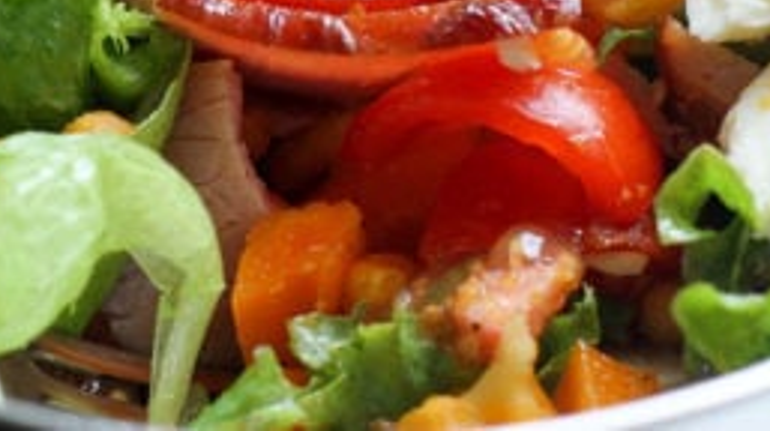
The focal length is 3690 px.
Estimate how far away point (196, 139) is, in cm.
38.5
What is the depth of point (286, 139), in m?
0.394
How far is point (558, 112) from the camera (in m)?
0.370
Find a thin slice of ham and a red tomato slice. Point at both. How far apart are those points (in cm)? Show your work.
Thin slice of ham: at (220, 196), depth: about 38.2 cm
Red tomato slice: at (352, 34), depth: about 38.5 cm
Difference across the image: about 2.1 cm
Depth difference = 38.5 - 38.2 = 0.3 cm
Distance = sqrt(difference across the image^2 + depth difference^2) = sqrt(2.1^2 + 0.3^2) = 2.1 cm
